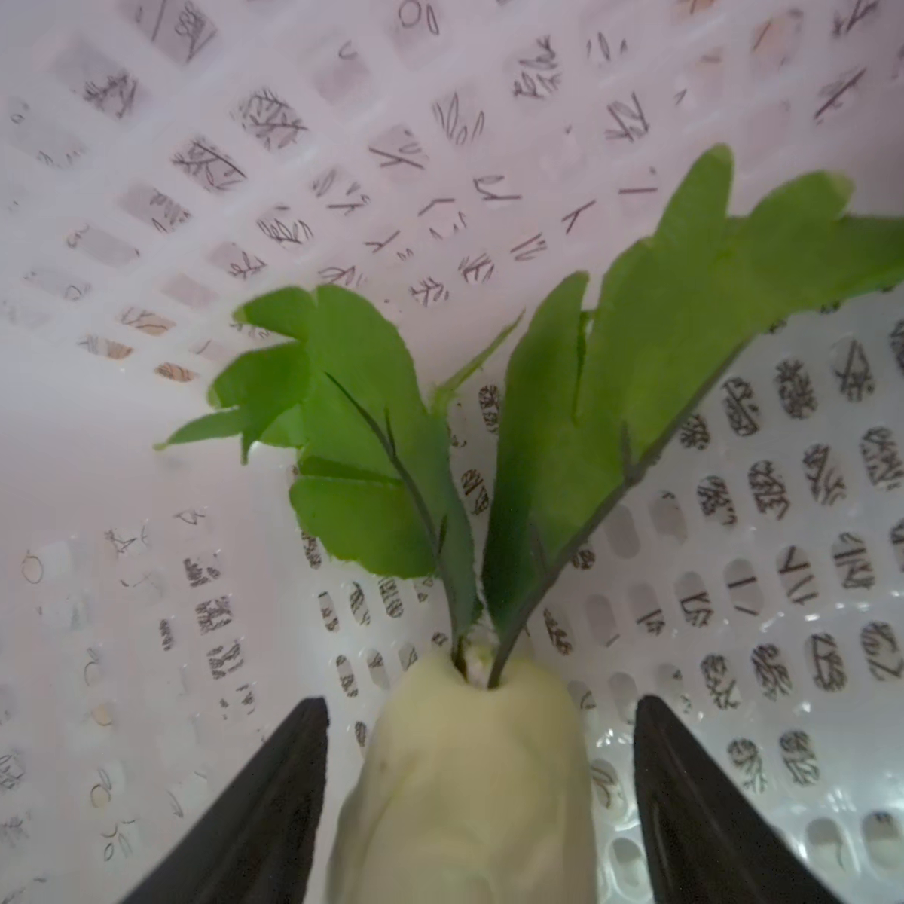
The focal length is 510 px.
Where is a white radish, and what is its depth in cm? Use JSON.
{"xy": [463, 782], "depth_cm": 8.2}
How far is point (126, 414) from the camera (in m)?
0.11
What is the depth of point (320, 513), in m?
0.12
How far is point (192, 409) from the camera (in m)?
0.11
